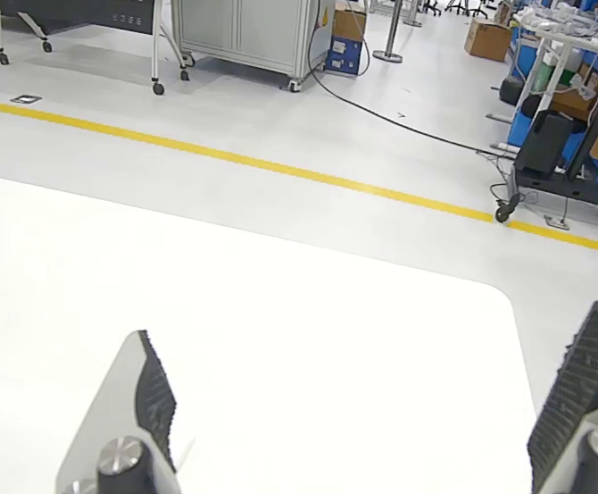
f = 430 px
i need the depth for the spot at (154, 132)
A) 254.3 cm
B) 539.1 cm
A
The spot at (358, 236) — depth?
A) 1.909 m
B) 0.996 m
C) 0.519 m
A
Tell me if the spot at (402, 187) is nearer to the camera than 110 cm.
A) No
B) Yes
A
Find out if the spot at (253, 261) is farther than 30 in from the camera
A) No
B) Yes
A
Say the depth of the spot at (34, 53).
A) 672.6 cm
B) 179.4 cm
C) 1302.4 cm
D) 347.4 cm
D
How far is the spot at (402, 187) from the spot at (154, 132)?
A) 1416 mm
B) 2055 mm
A
